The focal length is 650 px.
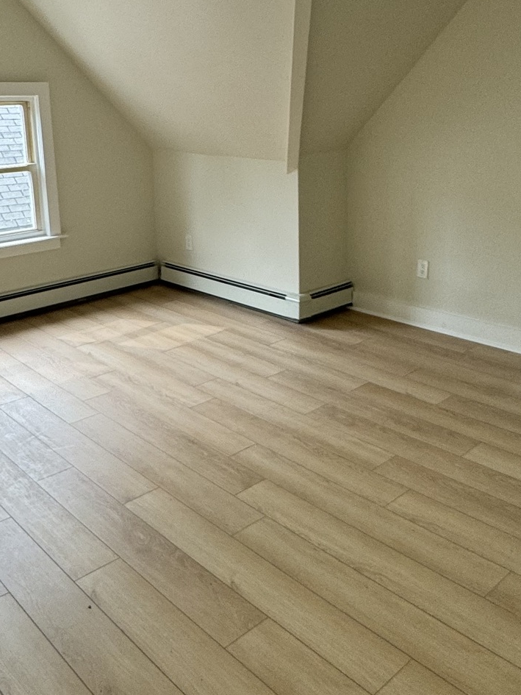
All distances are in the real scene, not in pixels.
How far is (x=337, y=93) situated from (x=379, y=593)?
2685 mm

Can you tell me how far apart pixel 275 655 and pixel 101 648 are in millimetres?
491

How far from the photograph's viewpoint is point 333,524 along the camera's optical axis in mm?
2476

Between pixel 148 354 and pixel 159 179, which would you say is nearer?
pixel 148 354

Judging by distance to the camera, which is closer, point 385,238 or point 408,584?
point 408,584

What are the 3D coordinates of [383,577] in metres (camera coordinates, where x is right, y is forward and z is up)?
(0.38, 2.23, -0.70)

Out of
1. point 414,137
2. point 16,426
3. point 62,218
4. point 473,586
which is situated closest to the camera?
point 473,586

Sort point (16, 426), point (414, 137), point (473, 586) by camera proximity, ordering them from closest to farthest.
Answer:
point (473, 586), point (16, 426), point (414, 137)

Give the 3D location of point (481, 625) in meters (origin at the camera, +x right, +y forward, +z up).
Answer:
(0.63, 2.06, -0.77)

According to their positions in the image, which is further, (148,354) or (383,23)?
(148,354)

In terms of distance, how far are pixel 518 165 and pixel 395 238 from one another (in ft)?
3.18

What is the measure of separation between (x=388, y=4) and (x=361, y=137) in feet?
3.90

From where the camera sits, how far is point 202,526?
2.46 meters

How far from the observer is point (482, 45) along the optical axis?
139 inches

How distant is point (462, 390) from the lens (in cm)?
352

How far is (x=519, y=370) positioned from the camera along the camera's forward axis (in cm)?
375

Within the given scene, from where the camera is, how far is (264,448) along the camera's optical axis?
2.98 m

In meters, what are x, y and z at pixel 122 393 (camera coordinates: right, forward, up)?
(-0.76, 3.54, -0.21)

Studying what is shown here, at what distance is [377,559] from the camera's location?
231cm

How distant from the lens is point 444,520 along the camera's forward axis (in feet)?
8.23

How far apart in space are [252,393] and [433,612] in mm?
1617

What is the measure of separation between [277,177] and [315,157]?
0.29m

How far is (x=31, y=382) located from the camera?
3.68m
